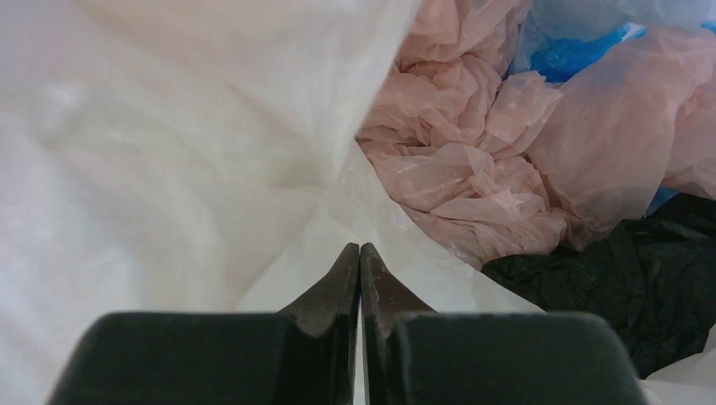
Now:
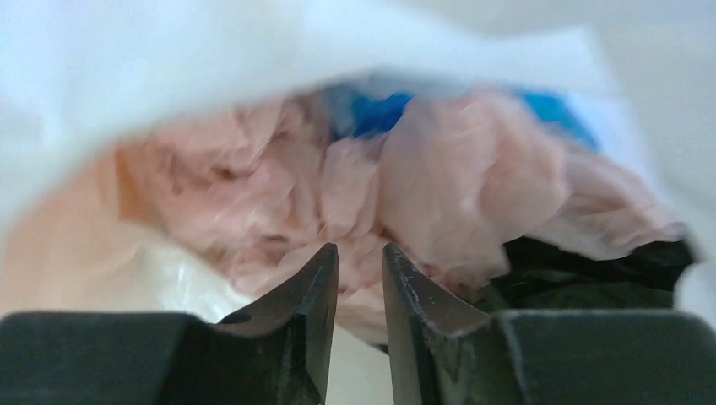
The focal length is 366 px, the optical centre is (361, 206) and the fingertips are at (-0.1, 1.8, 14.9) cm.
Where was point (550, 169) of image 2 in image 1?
out of view
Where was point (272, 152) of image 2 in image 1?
[464, 62]
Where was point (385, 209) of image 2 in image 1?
[541, 138]
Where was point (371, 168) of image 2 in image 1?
[554, 92]
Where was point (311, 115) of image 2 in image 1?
[506, 45]
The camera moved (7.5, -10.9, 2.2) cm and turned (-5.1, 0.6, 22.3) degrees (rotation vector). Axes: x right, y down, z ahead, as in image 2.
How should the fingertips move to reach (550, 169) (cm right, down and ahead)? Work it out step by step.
In image 1: out of view, so can't triangulate
Estimated depth ≈ 16.4 cm
Right of the camera = (x - centre x) × depth / focal length = (550 - 361) × 16.4 / 366 = 8.5 cm
Down from the camera = (y - centre y) × depth / focal length = (169 - 206) × 16.4 / 366 = -1.7 cm
Offset = (right, down, depth) - fingertips = (8.5, -1.7, 16.4) - (-0.1, 1.8, 14.9) = (8.6, -3.5, 1.5) cm
Between the fingers? no
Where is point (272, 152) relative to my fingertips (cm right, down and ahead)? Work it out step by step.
In image 1: (464, 62)
Lens distortion: small
Without the rotation = (464, 62) rotated by (5.1, -0.6, -22.3) degrees = (393, -5)
Disparity in y = -5 - 152 = -157 px
Pixels from centre = -5 - 206 = -211 px
Depth = (focal length × move down - pixels from centre × move ahead) / disparity = (366 × (-10.9) - (-211) × 2.2) / (-157) = (-3989.4 - (-464.2)) / (-157) = -3525.2 / (-157) = 22.5 cm
Right of the camera = (x - centre x) × depth / focal length = (272 - 361) × 22.5 / 366 = -5.5 cm
Down from the camera = (y - centre y) × depth / focal length = (152 - 206) × 22.5 / 366 = -3.3 cm
Offset = (right, down, depth) - fingertips = (-5.5, -3.3, 22.5) - (-0.1, 1.8, 14.9) = (-5.4, -5.1, 7.6) cm
Between the fingers? no
